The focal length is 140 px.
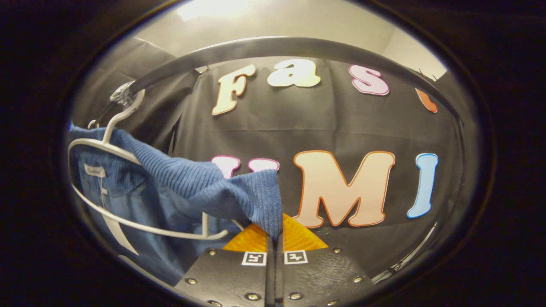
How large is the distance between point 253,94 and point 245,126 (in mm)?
200

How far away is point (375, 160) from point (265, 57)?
0.85 metres

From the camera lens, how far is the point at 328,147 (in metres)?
0.43

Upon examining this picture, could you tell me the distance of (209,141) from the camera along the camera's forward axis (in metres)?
0.61

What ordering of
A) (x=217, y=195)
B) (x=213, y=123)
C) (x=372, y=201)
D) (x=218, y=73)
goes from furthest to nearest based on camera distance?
(x=218, y=73)
(x=213, y=123)
(x=372, y=201)
(x=217, y=195)

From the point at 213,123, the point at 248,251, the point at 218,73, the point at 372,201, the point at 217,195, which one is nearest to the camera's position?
the point at 248,251

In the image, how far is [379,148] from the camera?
1.195 feet

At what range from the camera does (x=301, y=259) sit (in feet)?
0.18

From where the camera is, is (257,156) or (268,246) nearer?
(268,246)

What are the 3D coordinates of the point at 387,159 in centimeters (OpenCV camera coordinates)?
(38.0, 1.1, 34.0)

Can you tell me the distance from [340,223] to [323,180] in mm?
185

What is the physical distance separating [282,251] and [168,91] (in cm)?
99.8

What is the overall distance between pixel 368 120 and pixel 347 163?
21.1 centimetres

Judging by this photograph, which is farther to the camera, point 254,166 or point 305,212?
point 254,166

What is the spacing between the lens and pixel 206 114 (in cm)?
67.2

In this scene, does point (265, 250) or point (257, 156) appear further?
point (257, 156)

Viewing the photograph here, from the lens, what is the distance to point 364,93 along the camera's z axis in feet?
1.40

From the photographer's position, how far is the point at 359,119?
1.356 ft

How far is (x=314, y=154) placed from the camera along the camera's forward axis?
42.9cm

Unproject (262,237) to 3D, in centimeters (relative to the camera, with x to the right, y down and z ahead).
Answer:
(-0.9, 7.1, 8.9)

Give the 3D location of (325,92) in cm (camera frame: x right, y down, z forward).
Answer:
(21.1, -30.3, 47.8)

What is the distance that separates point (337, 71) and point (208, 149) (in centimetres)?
76.3

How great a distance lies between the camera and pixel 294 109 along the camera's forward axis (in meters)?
0.51
